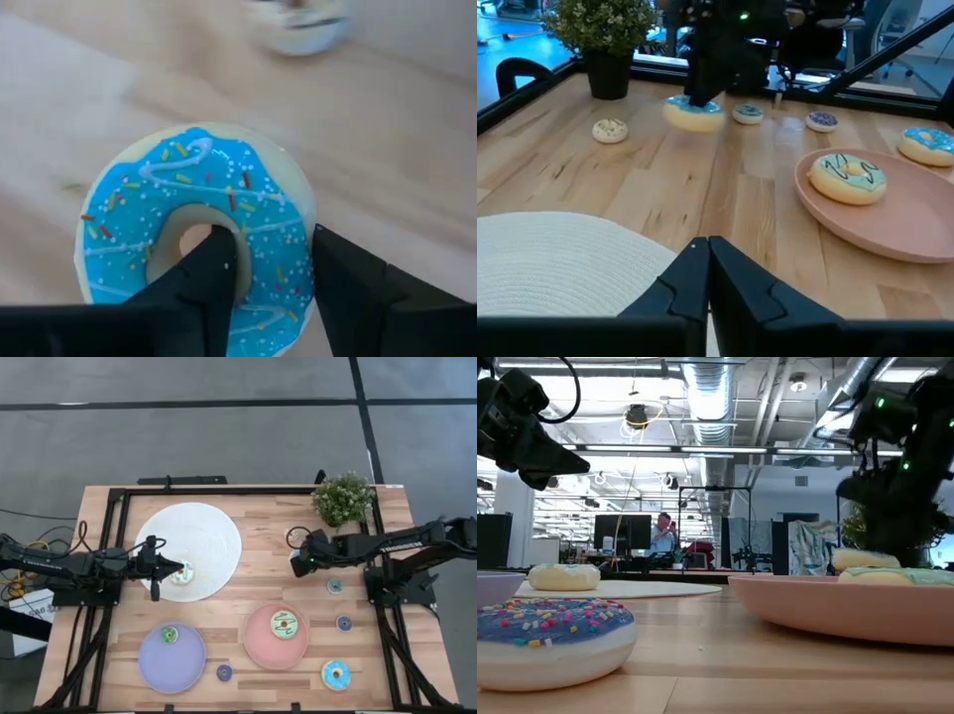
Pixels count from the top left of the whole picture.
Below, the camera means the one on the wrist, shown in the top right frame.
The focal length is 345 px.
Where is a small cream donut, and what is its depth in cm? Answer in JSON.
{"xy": [610, 129], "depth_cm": 47.6}
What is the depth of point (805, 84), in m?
0.659
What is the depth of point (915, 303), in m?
0.285
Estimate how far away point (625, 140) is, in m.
0.485
